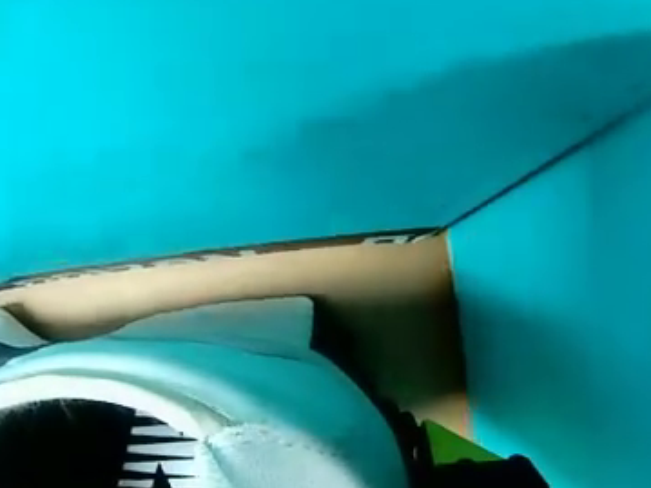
The camera is separated from point (621,233) by 0.063m.
Looking at point (423,302) and point (423,35), the one further back is point (423,302).
The range from the camera to point (537,254) is 0.096m.
